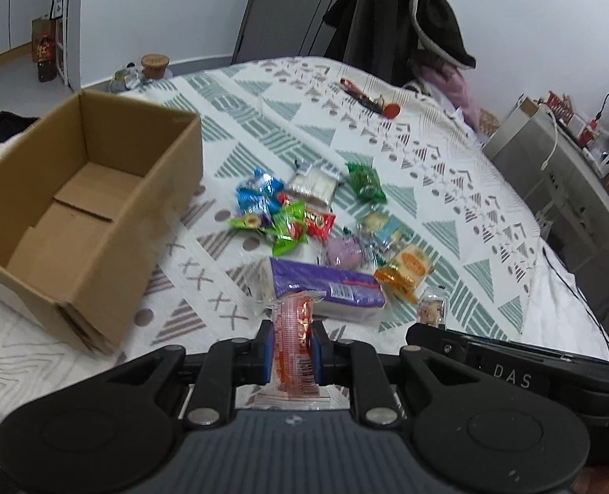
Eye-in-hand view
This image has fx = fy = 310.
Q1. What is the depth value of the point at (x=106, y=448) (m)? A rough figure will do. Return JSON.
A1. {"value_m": 0.04}

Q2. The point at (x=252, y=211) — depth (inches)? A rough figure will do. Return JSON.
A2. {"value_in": 11}

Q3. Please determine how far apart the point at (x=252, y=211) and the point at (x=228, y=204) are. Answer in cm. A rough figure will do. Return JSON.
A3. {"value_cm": 4}

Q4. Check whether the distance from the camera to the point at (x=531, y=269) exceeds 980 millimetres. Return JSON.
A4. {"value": false}

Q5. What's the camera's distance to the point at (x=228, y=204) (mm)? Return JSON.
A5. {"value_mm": 314}

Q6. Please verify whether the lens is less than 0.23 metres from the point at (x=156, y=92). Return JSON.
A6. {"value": false}

